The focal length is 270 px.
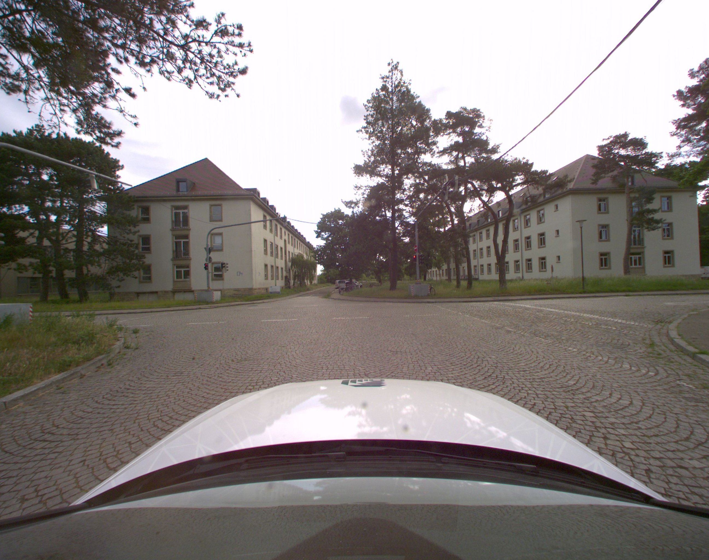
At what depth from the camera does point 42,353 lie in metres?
5.33

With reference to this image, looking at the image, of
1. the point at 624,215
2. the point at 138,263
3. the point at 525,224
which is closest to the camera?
the point at 138,263

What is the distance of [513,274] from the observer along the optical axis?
151ft

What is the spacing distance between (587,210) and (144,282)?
180ft

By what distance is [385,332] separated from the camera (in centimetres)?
783

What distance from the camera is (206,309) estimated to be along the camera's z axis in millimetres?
18730

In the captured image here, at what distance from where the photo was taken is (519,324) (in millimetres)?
8644

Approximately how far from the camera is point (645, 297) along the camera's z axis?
1580 centimetres

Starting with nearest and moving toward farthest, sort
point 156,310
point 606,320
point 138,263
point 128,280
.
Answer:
point 606,320 < point 156,310 < point 138,263 < point 128,280

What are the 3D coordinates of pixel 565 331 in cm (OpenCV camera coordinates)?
(586, 149, 755)

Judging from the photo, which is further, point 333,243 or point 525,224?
point 525,224

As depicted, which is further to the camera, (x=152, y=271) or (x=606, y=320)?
(x=152, y=271)

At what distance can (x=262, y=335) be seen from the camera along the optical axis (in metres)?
7.77

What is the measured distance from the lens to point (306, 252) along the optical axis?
241 ft

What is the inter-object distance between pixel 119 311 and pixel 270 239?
22.7 meters

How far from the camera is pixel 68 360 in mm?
4916

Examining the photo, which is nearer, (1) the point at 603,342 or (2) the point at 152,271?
(1) the point at 603,342

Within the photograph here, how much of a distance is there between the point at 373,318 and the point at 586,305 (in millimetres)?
10734

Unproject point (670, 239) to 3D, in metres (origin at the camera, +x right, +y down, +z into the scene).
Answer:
(39.71, -4.97, 33.88)

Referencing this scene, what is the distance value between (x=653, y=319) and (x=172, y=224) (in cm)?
4003

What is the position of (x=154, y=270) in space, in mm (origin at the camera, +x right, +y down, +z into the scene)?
(-24144, -953, 31332)

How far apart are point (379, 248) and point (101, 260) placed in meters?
26.6

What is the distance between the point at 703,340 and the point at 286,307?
53.1ft
